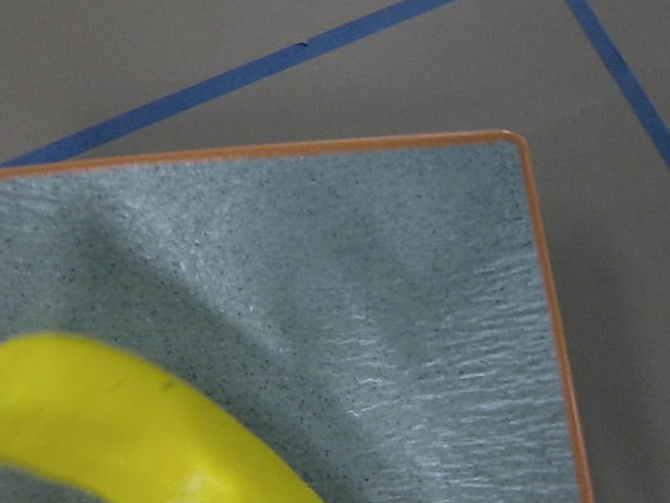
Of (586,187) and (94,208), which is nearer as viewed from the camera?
(94,208)

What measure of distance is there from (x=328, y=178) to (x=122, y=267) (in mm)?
78

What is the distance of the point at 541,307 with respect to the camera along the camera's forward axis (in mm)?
194

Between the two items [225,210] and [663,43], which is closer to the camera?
[225,210]

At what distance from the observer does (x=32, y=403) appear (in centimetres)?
16.7

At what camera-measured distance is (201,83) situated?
0.885 ft

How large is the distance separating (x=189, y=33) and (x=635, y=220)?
22.9 centimetres

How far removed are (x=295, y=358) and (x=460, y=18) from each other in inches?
7.59

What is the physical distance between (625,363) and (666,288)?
4.1 centimetres

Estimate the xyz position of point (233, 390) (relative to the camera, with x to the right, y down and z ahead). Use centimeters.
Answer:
(-3.5, 4.8, 19.2)

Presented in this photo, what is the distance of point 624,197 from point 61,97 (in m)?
0.27

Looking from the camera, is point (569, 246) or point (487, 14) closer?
point (569, 246)

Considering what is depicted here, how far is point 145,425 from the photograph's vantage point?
0.549 ft

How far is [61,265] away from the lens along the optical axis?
18.9 cm

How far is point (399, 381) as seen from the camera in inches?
7.45

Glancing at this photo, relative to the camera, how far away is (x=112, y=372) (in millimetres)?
172

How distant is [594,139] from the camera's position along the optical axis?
276mm

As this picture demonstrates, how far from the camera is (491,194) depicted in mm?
200

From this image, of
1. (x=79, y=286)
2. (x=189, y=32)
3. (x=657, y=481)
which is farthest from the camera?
(x=189, y=32)

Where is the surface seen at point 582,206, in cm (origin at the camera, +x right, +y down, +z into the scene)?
(11.6, -2.1, 26.9)

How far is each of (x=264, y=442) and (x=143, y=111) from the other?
16.4 centimetres

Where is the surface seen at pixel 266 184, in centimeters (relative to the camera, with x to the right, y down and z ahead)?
(-2.4, -2.3, 19.9)

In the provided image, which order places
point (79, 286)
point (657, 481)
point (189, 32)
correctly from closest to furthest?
point (79, 286) < point (657, 481) < point (189, 32)
